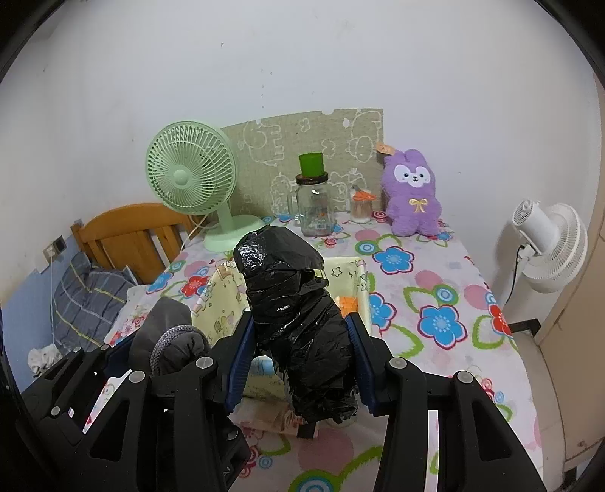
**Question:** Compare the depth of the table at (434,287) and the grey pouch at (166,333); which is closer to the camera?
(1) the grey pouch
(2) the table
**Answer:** (1) the grey pouch

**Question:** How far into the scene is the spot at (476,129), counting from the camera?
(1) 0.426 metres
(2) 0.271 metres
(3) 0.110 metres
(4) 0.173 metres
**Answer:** (1) 0.426 metres

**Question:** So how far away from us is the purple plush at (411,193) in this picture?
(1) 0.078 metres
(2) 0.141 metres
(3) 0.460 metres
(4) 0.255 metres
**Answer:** (3) 0.460 metres

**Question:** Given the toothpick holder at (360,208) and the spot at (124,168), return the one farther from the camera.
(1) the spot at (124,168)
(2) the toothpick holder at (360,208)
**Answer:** (1) the spot at (124,168)

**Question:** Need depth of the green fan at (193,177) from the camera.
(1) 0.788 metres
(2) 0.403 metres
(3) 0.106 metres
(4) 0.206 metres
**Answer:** (2) 0.403 metres

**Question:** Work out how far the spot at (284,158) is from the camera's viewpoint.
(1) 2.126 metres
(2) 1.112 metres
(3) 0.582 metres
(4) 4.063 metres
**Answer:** (3) 0.582 metres

